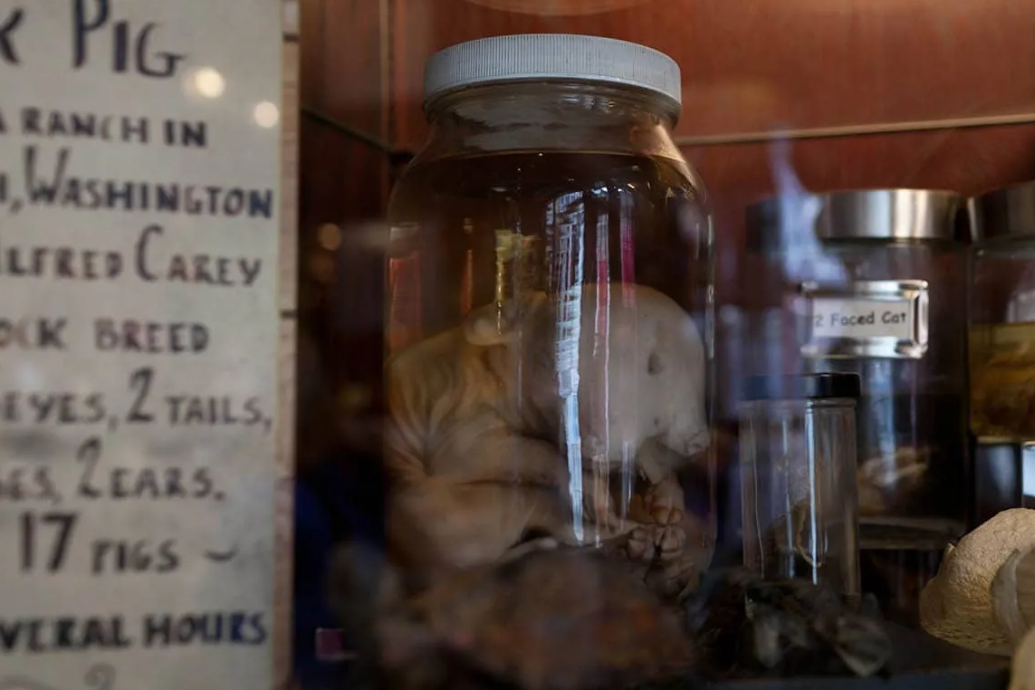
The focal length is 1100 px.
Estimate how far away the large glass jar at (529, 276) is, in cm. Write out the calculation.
Edges: (546, 33), (546, 548)
True size: about 26.2 cm
Apparent size = 548 - 33 = 515 px
Distance from the camera = focal length * true size / apparent size = 1100 * 26.2 / 515 = 56.0 cm
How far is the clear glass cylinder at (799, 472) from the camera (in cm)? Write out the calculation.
Edges: (799, 374), (798, 579)
True size: about 11.4 cm
Apparent size = sqrt((799 - 798)^2 + (579 - 374)^2) = 205 px
Distance from the camera = focal length * true size / apparent size = 1100 * 11.4 / 205 = 61.2 cm
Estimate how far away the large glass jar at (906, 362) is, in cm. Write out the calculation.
Edges: (864, 188), (866, 517)
True size: about 24.1 cm
Apparent size = sqrt((866 - 864)^2 + (517 - 188)^2) = 329 px
Distance from the camera = focal length * true size / apparent size = 1100 * 24.1 / 329 = 80.6 cm
